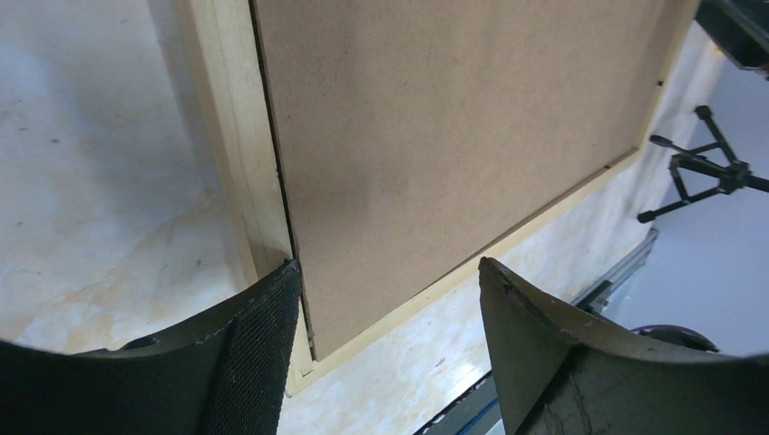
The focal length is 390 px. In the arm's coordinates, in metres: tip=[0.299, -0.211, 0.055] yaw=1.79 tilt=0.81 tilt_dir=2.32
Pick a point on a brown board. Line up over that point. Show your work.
Brown board: at (452, 104)
Going straight down, the gripper lands at: (341, 235)
Offset right in the image ≈ 0.066 m
Offset up in the image ≈ 0.047 m
Image right, in the arm's axes = (cos(yaw), sin(yaw)) = (cos(1.79), sin(1.79)) = (-0.217, 0.976)
Image up, in the arm's axes = (-sin(yaw), cos(yaw)) = (-0.976, -0.217)
Move = offset right × image right + offset up × image up = 0.066 × (-0.217, 0.976) + 0.047 × (-0.976, -0.217) = (-0.060, 0.054) m
Target = tip + move = (0.299, -0.211) + (-0.060, 0.054) = (0.239, -0.157) m
Distance to move = √((-0.060)² + 0.054²) = 0.081 m
Lined up before the move (within 0.02 m)? 0.081 ≥ 0.02, so no
